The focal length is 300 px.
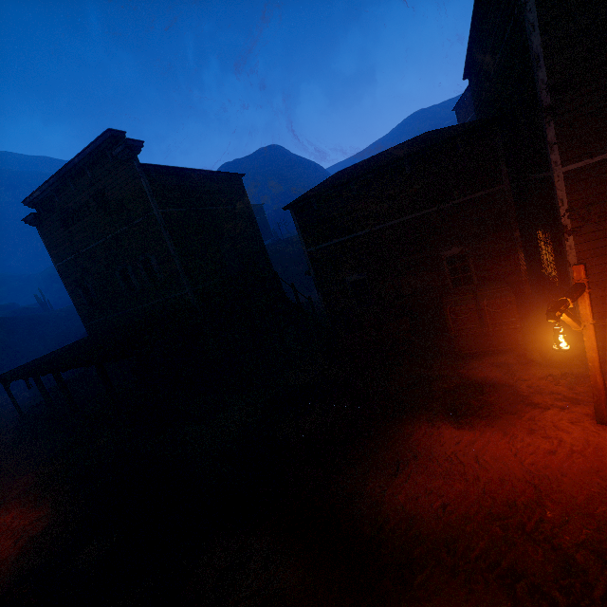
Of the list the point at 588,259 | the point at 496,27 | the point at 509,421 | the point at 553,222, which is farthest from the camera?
the point at 496,27

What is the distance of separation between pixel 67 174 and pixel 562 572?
2210 centimetres

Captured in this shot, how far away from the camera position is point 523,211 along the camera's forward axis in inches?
454

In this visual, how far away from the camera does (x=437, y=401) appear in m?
8.60

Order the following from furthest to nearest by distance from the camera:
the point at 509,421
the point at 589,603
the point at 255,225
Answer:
the point at 255,225 > the point at 509,421 > the point at 589,603

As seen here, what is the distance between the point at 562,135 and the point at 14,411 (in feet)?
124

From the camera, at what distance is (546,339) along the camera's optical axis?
9.03 metres

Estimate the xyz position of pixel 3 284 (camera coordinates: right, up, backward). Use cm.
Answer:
(-7369, 477, -7450)

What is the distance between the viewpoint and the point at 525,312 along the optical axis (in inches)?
445

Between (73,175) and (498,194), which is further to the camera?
(73,175)

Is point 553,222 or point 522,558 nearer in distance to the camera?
point 522,558

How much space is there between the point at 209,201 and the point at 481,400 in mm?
16324

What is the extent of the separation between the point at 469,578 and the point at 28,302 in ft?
322

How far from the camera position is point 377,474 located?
6828mm

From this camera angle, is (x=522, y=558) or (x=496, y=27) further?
(x=496, y=27)

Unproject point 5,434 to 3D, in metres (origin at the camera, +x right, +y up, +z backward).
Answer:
(-19.26, -8.48, -19.59)

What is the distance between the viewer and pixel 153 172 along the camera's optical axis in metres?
14.4

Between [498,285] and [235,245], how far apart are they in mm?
14074

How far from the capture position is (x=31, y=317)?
49.8 meters

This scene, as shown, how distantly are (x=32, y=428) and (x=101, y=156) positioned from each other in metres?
16.6

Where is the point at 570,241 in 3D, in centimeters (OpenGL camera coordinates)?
(683, 159, -777)

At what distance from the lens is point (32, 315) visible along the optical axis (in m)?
50.8

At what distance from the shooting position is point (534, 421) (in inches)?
268
